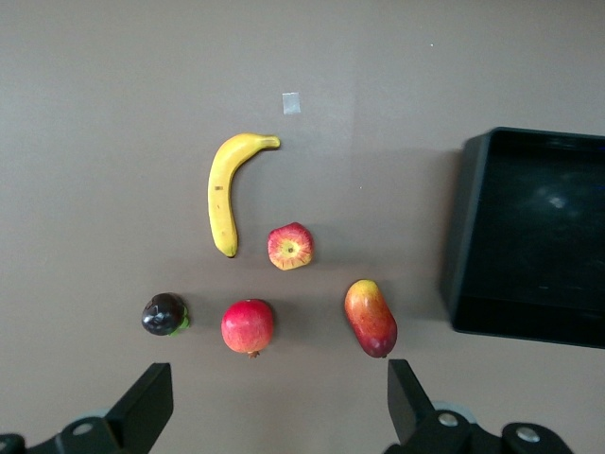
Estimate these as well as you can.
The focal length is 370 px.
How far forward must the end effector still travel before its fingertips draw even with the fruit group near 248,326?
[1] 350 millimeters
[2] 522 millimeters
[1] 350 millimeters
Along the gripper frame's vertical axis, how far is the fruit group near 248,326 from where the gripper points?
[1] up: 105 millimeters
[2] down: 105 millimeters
[2] down: 105 millimeters
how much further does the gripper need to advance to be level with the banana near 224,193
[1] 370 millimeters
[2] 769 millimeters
[1] 370 millimeters
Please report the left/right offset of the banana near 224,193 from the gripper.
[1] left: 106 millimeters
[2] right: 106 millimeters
[1] left: 106 millimeters
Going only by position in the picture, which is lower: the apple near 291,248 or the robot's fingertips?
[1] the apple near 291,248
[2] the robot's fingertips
[2] the robot's fingertips
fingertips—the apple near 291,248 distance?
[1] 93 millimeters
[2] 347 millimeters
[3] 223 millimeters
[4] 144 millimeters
[2] 347 millimeters
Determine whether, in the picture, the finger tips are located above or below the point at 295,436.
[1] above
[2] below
[1] above
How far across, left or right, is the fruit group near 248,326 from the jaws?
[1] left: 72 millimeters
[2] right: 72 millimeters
[1] left: 72 millimeters
